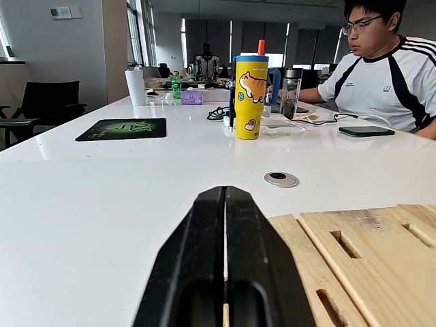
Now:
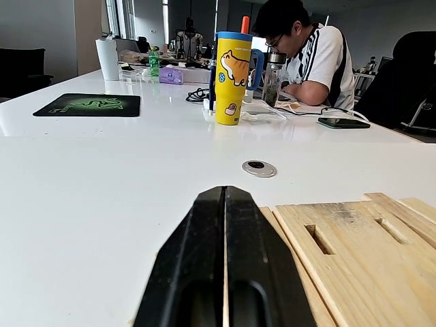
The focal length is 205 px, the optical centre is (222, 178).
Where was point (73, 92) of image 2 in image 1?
[107, 119]
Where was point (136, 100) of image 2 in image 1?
[162, 122]
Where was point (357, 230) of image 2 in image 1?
[384, 235]
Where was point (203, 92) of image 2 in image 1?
[222, 111]
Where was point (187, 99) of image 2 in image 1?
[208, 118]
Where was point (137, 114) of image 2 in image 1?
[165, 135]
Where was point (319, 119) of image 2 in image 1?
[340, 128]
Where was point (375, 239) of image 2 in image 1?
[403, 244]
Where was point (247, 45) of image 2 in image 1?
[264, 65]
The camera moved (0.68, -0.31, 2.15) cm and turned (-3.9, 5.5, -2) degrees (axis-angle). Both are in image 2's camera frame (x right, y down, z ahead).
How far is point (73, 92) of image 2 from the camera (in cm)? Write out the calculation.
In image 1: (107, 119)
Lens distortion: small
Without the rotation = (107, 119) rotated by (3.9, -5.5, 2) degrees = (79, 95)
Disparity in x = 79 - 73 = 6 px, too small to triangulate
Estimated depth ≈ 71.2 cm
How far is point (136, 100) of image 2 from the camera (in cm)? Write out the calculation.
In image 1: (162, 122)
Lens distortion: small
Without the rotation = (162, 122) rotated by (3.9, -5.5, 2) degrees = (141, 102)
Disparity in x = 141 - 136 = 5 px, too small to triangulate
Estimated depth ≈ 71.3 cm
